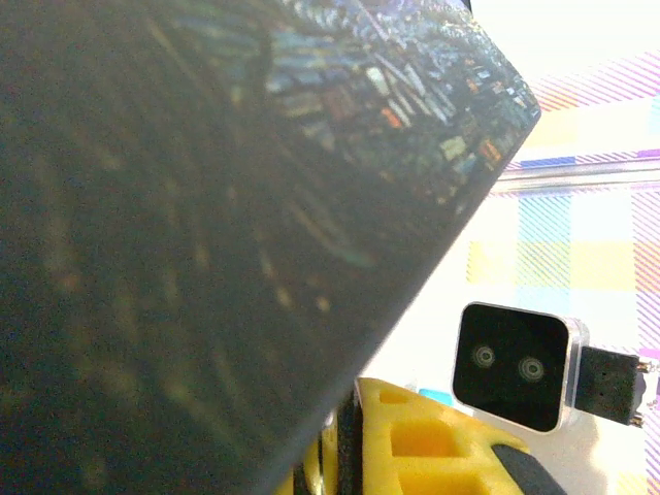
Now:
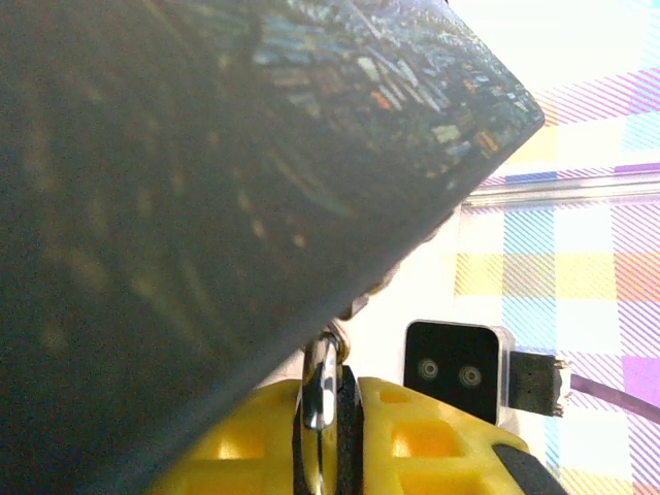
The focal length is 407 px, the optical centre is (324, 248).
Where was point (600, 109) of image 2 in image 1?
[625, 90]
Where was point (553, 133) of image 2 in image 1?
[572, 116]
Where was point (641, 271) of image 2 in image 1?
out of view
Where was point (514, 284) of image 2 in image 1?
[527, 273]
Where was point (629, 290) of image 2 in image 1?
[648, 280]
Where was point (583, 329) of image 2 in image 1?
[599, 320]
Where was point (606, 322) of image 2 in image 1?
[624, 313]
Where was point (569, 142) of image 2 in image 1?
[589, 126]
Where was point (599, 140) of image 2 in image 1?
[622, 123]
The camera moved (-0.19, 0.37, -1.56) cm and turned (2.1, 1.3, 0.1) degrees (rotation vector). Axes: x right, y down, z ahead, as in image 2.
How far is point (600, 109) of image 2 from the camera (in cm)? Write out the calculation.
In image 1: (625, 90)
Lens distortion: small
Without the rotation = (625, 90) rotated by (-2.1, -1.3, -0.1) degrees = (607, 109)
Disparity in x = 607 - 600 = 7 px, too small to triangulate
Estimated depth ≈ 58.8 cm
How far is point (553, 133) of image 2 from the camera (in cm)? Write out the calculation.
In image 1: (572, 116)
Lens distortion: small
Without the rotation = (572, 116) rotated by (-2.1, -1.3, -0.1) degrees = (557, 134)
Disparity in x = 557 - 553 = 4 px, too small to triangulate
Estimated depth ≈ 64.9 cm
